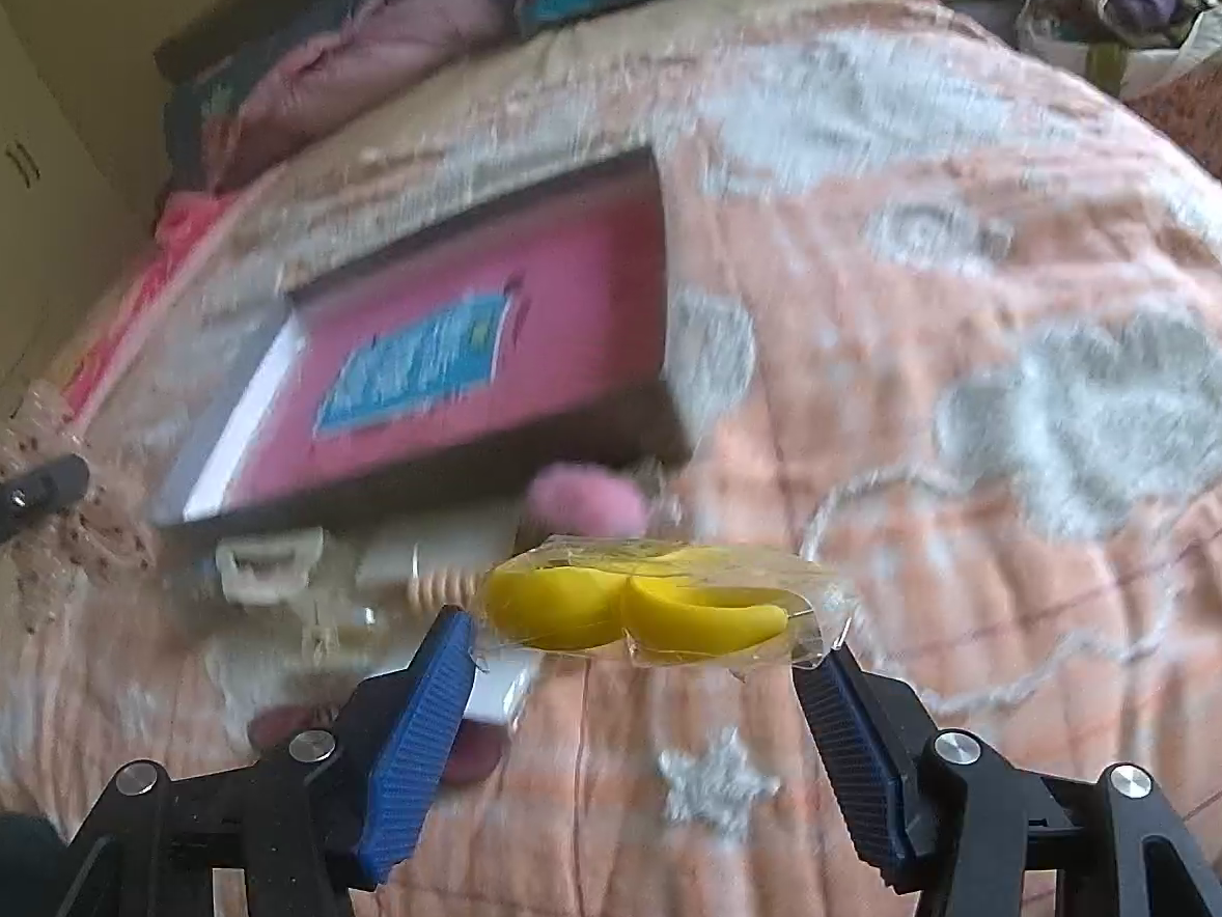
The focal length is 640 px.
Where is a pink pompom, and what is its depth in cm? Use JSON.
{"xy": [573, 499], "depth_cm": 20.1}
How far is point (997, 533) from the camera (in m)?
0.180
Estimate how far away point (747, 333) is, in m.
0.269
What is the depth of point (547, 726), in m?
0.193
